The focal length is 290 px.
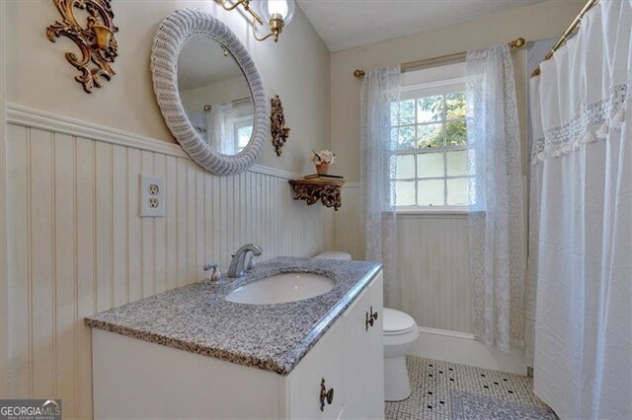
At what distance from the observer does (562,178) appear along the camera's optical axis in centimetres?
141

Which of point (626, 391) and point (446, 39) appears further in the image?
point (446, 39)

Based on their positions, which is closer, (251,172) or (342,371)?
(342,371)

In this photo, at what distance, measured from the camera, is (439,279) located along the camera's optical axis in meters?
2.02

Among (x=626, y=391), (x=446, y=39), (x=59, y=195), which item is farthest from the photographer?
(x=446, y=39)

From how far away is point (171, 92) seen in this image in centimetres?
90

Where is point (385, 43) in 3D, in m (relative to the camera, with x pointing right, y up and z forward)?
(0.52, 1.25, 2.16)

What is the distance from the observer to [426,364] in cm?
198

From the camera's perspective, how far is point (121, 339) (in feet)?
2.13

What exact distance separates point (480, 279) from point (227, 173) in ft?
5.57

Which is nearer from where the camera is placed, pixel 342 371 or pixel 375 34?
pixel 342 371

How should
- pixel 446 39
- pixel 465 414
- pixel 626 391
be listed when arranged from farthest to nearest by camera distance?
pixel 446 39 → pixel 465 414 → pixel 626 391

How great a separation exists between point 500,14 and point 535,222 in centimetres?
136

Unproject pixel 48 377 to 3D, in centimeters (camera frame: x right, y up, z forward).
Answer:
(-59, -37, 64)

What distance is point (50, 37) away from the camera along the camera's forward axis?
646 millimetres

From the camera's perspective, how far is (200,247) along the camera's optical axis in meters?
1.04

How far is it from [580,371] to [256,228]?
60.9 inches

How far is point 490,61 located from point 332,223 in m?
1.51

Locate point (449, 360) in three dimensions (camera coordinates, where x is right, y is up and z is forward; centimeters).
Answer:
(92, -104, 199)

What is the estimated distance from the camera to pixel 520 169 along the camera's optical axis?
1.80 m

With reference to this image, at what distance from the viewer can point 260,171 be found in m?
1.39

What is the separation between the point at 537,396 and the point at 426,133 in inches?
68.4

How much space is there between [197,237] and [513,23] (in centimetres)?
229
